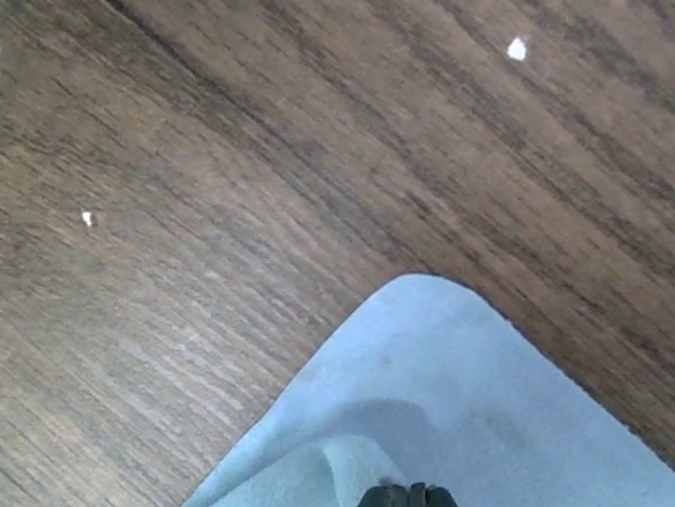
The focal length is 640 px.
Let me know the depth of the surface at [208, 129].

approx. 10.2 centimeters

What is the Euclidean distance between the surface at [26, 166] and the surface at [255, 408]?

approx. 5.4 centimeters

What distance separates the surface at [255, 408] from the camera?

approx. 10.5 centimeters

Along the viewing direction, how far away is the surface at [57, 384]?

approx. 11.1 centimeters

Give me the direct distance from the surface at [289, 264] to the surface at [653, 236].

approx. 5.6 centimeters

